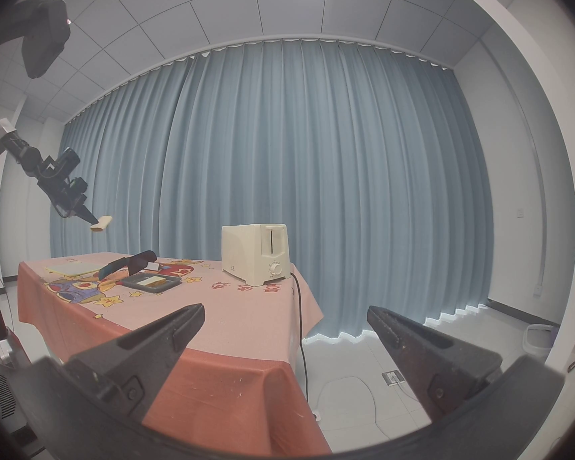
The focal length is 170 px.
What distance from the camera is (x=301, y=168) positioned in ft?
4.07

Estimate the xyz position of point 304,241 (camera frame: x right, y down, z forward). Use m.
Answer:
(0.124, 0.084, 1.255)

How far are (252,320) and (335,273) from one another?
3.471 feet

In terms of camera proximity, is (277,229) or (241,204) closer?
(277,229)

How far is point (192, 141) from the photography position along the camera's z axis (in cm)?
127.1

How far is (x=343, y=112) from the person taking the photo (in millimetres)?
1210

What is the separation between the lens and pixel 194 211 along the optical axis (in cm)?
131.9

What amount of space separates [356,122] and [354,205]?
0.67m

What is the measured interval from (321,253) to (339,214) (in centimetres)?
31.0

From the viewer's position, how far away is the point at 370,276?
3.989ft

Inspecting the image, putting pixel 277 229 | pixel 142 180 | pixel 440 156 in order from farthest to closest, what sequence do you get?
pixel 142 180
pixel 440 156
pixel 277 229

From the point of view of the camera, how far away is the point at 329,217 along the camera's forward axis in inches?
48.57

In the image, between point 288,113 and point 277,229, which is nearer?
point 277,229

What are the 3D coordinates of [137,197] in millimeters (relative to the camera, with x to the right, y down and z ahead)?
(-1400, -294, 1315)

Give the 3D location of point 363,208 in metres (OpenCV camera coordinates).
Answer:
(0.552, -0.155, 1.204)

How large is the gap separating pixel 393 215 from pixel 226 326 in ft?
4.34

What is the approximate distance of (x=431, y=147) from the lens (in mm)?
1151

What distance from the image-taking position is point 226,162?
1.26 m

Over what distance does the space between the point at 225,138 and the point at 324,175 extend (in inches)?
33.04

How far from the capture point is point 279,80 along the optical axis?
1237 mm

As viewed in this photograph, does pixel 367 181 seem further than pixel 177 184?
No

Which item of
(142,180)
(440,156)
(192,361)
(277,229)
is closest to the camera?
(192,361)

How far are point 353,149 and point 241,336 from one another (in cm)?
137.5
